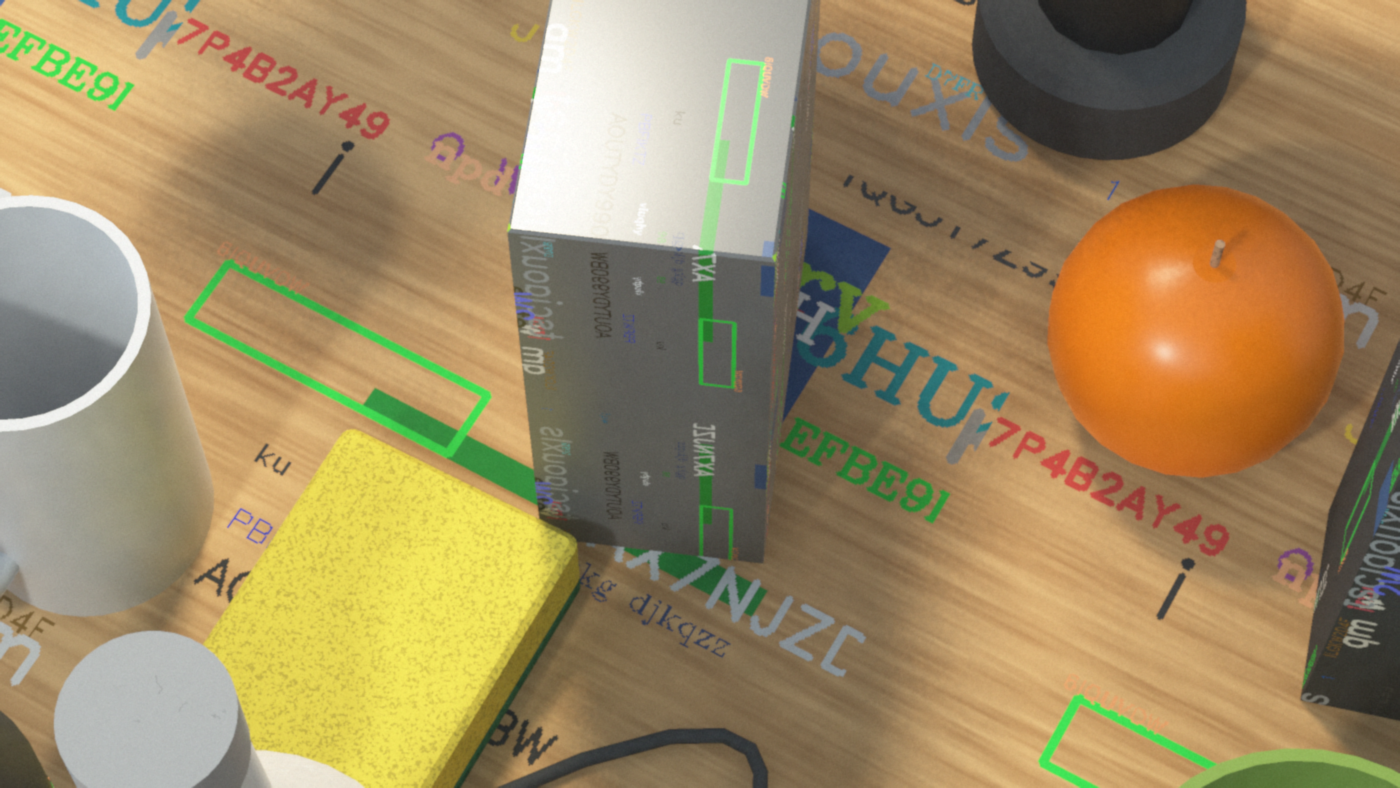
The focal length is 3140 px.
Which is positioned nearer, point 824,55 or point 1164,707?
point 1164,707

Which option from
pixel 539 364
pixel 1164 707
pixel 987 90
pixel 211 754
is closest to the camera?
pixel 211 754

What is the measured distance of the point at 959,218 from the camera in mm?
905

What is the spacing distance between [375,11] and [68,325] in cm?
15.9

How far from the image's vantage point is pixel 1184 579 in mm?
852

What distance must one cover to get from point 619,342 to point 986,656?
6.14 inches

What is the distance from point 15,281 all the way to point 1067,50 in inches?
11.81

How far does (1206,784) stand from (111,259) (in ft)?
0.984

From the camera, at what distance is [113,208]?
90.7 centimetres

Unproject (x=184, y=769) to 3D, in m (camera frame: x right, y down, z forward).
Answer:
(-0.083, 0.061, 0.508)

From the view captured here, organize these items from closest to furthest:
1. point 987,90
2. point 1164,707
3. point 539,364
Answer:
point 539,364 < point 1164,707 < point 987,90

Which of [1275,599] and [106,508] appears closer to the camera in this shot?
[106,508]

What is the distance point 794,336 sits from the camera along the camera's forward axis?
887 mm

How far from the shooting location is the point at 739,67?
73.1cm

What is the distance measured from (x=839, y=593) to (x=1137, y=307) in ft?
0.373

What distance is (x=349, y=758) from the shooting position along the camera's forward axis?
0.797 m

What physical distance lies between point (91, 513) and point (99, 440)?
0.034 m

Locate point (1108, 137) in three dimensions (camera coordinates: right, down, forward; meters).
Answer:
(0.117, -0.073, 0.898)

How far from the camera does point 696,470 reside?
80.8cm

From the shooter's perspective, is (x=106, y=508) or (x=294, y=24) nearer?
(x=106, y=508)

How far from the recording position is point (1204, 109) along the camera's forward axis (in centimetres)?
90.5

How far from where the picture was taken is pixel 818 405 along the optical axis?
877 mm

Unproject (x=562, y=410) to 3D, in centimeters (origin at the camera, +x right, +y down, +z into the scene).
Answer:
(-3.4, 0.4, 78.7)
